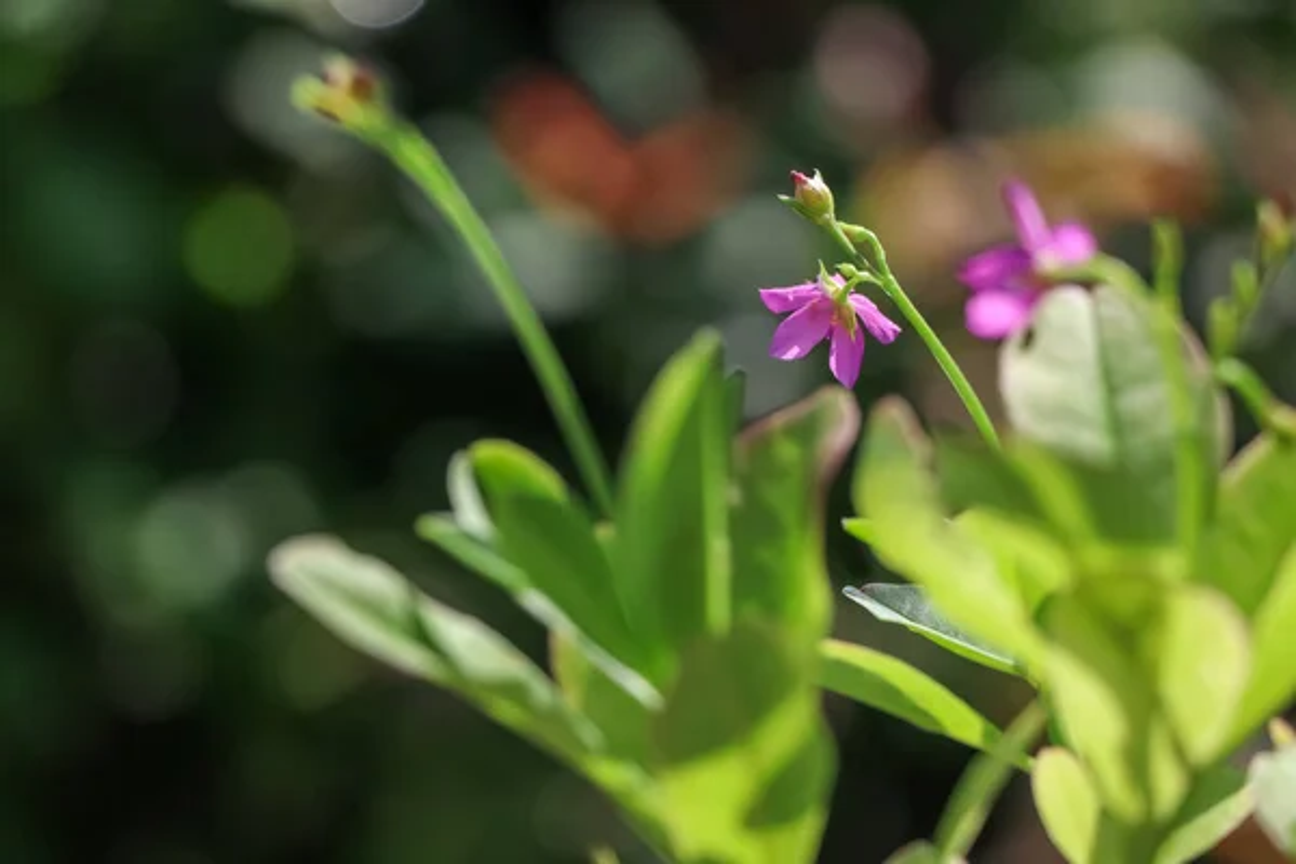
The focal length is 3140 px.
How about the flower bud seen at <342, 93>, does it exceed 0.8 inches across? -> No.
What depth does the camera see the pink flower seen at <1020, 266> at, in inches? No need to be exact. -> ~18 inches.
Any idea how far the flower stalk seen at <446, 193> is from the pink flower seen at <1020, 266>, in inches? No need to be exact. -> ~3 inches.
